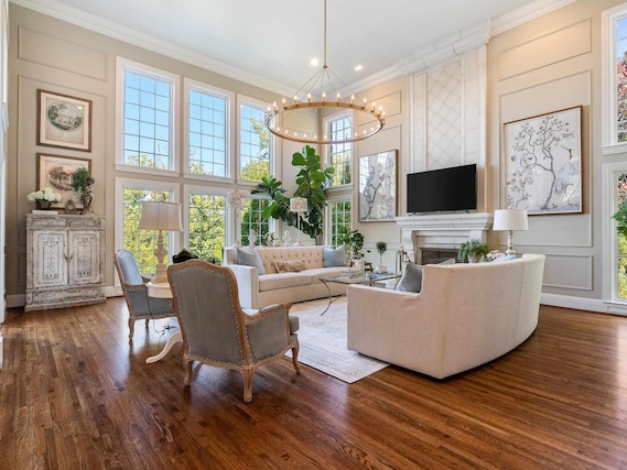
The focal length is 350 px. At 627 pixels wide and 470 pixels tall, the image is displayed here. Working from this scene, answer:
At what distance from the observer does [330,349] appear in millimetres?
3256

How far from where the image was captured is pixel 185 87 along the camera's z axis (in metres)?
7.09

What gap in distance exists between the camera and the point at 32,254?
510 centimetres

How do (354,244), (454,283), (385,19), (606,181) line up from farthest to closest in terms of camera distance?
(354,244), (385,19), (606,181), (454,283)

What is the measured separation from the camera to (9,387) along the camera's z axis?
8.33ft

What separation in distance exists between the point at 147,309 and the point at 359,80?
22.7 ft

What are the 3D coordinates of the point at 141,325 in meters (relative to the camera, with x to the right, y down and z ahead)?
(-2.09, 1.10, 4.36)

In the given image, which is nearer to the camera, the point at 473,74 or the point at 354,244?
the point at 473,74

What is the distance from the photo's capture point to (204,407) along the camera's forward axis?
7.30ft

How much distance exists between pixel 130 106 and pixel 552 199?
7.36m

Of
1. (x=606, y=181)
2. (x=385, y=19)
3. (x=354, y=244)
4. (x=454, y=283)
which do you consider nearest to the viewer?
(x=454, y=283)

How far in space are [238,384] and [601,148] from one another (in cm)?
560

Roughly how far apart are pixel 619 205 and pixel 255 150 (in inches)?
270

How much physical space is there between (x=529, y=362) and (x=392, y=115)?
5.97 meters

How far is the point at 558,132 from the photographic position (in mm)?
5154

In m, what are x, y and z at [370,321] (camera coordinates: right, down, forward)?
(0.49, 0.74, 2.95)

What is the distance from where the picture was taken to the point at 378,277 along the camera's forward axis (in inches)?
177

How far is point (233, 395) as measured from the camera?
2399 mm

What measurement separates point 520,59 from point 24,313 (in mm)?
8391

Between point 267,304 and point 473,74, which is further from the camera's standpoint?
point 473,74

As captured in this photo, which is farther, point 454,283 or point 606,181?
point 606,181

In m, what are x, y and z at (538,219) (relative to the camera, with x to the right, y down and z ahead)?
(3.57, -0.24, 5.39)

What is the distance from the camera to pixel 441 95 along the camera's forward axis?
21.8ft
